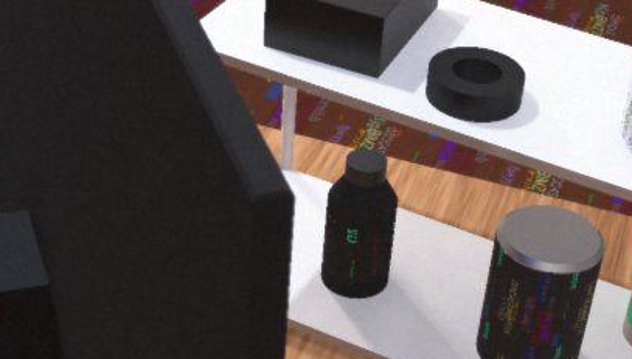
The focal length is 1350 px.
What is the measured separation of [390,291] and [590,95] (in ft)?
0.762

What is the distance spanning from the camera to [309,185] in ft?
3.681

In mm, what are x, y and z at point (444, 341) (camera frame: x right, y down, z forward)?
(94, 117, 973)

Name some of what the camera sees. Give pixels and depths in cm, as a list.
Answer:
- can (539, 294): 88.8 cm

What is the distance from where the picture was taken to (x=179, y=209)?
0.302 m

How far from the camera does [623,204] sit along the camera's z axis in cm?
275.4

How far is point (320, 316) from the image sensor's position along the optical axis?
0.987m

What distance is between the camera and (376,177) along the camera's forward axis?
958 mm

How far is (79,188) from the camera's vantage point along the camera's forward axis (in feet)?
1.486

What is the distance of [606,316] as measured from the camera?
1008 millimetres

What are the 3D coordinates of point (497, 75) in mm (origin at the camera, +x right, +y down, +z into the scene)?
(116, -67, 864)

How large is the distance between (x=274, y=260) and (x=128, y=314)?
0.154m

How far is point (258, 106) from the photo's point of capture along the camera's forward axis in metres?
2.969
